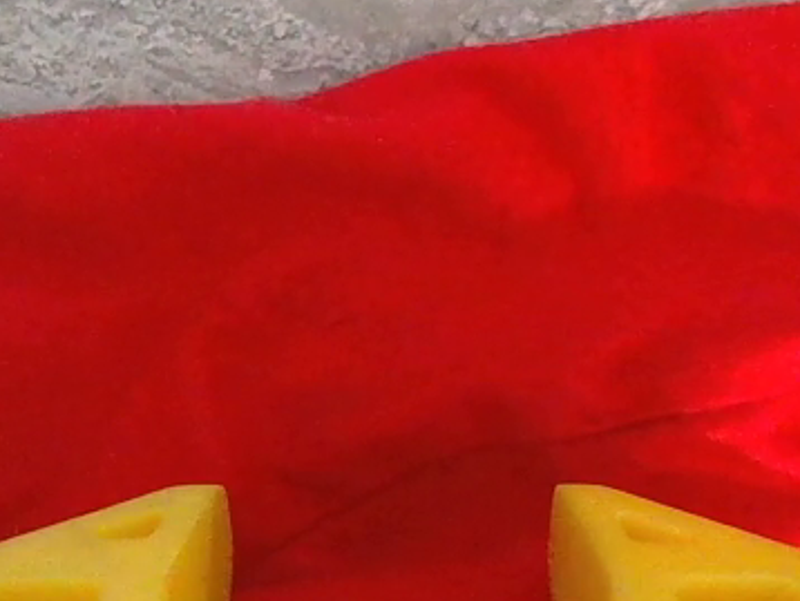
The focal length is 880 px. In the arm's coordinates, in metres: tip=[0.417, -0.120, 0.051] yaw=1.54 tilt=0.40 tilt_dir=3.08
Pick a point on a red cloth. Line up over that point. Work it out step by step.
Red cloth: at (740, 269)
Where the gripper would land: (387, 461)
Error right in the picture ≈ 0.047 m
Error up in the picture ≈ 0.025 m
Picture right, in the arm's axes = (cos(yaw), sin(yaw)) = (cos(1.54), sin(1.54)) = (0.031, 1.000)
Picture up, in the arm's axes = (-sin(yaw), cos(yaw)) = (-1.000, 0.031)
Move = error right × picture right + error up × picture up = 0.047 × (0.031, 1.000) + 0.025 × (-1.000, 0.031) = (-0.024, 0.048) m
Goal = tip + move = (0.417, -0.120) + (-0.024, 0.048) = (0.393, -0.072) m
Length of the move = √((-0.024)² + 0.048²) = 0.054 m
Lined up to begin with (within 0.02 m)? 0.054 ≥ 0.02, so no
